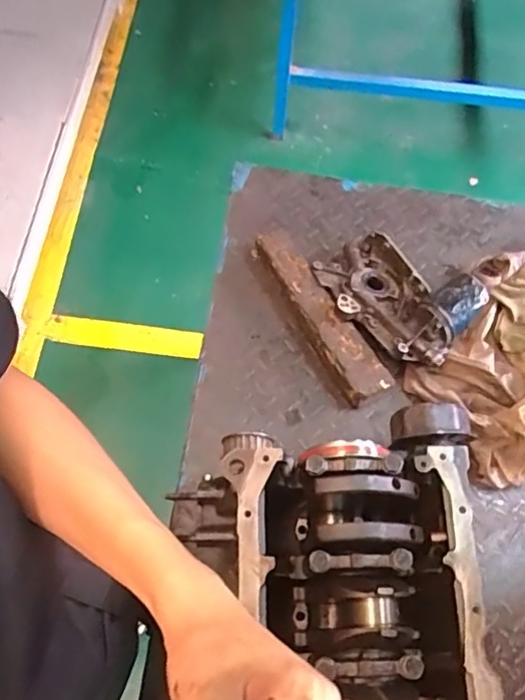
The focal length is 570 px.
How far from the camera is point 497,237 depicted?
1.055 meters

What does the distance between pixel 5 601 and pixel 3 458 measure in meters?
0.090

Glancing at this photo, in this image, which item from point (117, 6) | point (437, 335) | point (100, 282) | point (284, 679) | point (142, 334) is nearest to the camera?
point (284, 679)

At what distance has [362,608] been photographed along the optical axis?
0.485 metres

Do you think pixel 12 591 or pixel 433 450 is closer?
pixel 12 591

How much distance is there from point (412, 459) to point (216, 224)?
1.361m

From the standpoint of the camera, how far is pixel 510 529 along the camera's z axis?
0.792 m

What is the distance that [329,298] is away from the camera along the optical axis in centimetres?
92.2

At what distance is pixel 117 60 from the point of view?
91.89 inches

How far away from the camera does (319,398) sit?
0.886 m

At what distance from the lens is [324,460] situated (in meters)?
0.550

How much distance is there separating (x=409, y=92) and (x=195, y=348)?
102.9 centimetres

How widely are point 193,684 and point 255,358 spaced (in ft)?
2.260

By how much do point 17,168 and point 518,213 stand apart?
1591 mm

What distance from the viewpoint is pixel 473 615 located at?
493 millimetres

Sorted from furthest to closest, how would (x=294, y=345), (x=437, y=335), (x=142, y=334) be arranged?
(x=142, y=334) → (x=294, y=345) → (x=437, y=335)

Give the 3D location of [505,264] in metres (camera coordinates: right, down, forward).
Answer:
(0.393, -0.130, 0.924)

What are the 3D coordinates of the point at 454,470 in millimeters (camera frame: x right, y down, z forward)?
(192, 123, 548)

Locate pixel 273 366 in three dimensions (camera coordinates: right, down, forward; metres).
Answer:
(0.019, 0.034, 0.913)

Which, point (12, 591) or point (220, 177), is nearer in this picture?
point (12, 591)

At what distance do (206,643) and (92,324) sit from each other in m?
1.535

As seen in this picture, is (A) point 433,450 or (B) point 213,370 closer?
(A) point 433,450

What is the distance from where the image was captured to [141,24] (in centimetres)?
254.9
